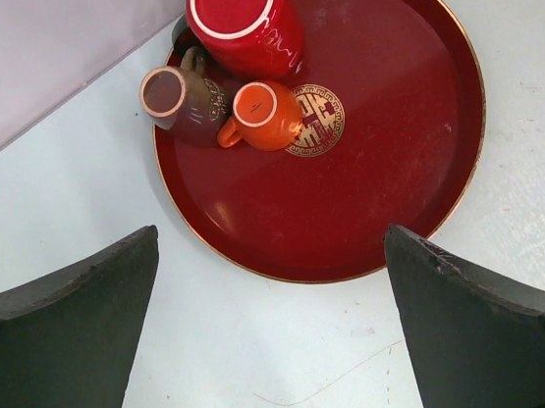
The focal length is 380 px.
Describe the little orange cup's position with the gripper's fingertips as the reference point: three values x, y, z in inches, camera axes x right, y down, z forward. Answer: -0.4, -3.2, 6.9
